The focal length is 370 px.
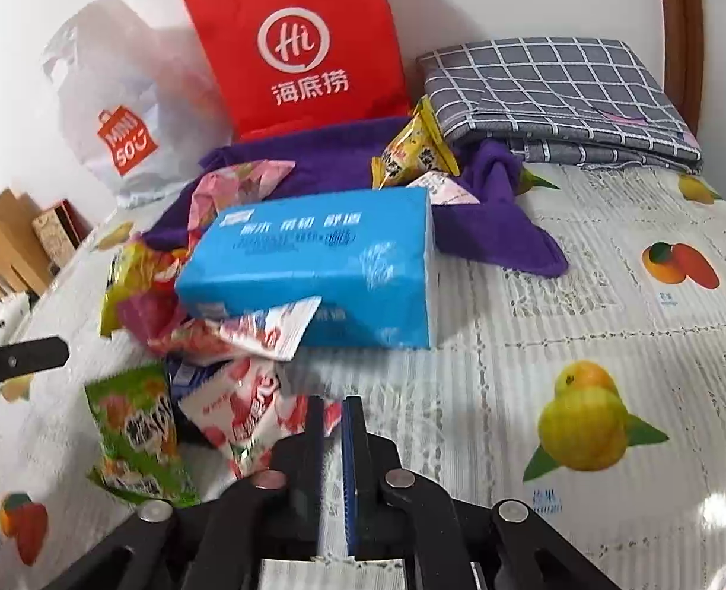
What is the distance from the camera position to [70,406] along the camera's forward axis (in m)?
0.217

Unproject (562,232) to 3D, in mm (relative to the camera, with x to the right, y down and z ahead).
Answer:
(157, -50, 254)

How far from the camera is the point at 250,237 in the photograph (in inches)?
8.48

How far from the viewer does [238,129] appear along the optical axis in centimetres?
43.5

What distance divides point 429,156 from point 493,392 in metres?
0.219

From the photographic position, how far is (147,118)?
38.0cm

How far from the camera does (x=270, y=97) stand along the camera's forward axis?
1.307ft

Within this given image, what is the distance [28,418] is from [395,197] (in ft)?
1.197

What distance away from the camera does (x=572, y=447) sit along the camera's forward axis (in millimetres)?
145

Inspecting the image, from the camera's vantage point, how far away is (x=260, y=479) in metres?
0.072

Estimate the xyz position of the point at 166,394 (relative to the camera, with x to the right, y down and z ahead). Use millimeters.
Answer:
(-103, 52, 168)

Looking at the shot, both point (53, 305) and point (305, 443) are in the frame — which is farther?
point (53, 305)

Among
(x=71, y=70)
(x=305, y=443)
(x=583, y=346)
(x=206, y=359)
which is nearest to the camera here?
(x=305, y=443)

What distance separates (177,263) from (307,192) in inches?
6.43

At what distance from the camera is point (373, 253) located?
18.2 centimetres

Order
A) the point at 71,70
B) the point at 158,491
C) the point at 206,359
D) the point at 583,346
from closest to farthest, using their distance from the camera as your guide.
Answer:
1. the point at 158,491
2. the point at 583,346
3. the point at 206,359
4. the point at 71,70

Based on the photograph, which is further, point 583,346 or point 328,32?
point 328,32

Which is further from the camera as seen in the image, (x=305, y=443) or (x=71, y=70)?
(x=71, y=70)

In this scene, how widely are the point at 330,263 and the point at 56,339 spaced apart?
0.164 metres

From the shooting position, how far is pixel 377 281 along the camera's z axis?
0.177 metres

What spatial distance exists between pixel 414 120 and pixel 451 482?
0.935 feet

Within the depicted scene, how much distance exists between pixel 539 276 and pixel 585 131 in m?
0.192

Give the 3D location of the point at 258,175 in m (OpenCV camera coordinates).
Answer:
(-0.099, -0.116, 0.329)
